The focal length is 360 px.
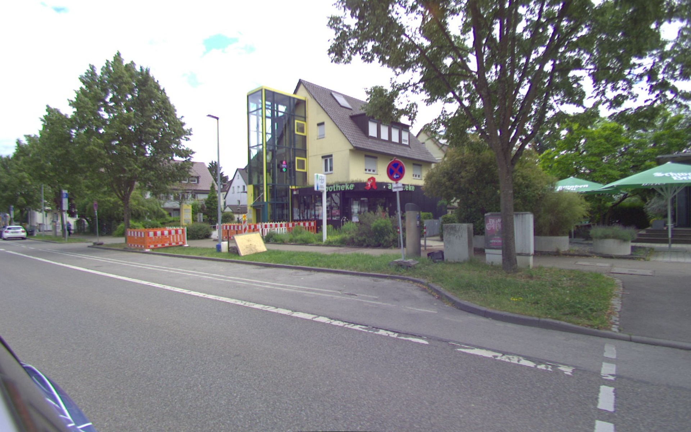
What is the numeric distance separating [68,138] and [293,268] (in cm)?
1728

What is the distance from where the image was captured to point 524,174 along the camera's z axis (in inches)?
481

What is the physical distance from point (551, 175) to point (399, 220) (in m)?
6.46

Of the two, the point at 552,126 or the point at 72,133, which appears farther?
the point at 72,133

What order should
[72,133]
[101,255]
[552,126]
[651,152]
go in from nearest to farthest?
[552,126]
[101,255]
[651,152]
[72,133]

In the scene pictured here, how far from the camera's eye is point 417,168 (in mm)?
32079

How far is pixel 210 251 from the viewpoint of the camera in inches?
652

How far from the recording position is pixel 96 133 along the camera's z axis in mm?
19916

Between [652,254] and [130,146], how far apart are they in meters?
24.4

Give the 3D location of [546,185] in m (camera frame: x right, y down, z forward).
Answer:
(7.01, -0.95, 12.18)

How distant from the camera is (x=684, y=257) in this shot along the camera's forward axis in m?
10.4

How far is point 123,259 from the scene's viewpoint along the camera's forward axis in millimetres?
15448

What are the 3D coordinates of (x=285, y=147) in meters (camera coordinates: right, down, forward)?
(-4.04, -4.87, 26.67)

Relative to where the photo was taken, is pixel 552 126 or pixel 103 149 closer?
pixel 552 126

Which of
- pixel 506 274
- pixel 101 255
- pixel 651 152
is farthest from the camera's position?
pixel 651 152

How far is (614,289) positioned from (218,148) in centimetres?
1468

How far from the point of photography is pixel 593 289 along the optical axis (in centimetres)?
647

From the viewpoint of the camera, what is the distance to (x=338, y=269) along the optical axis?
34.8ft

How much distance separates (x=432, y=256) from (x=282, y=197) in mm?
16824

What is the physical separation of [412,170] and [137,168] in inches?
828

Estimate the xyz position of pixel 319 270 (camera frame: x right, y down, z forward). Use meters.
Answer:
(-0.63, 1.63, 10.71)

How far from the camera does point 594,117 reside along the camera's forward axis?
9.97 m

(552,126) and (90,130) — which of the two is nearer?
(552,126)
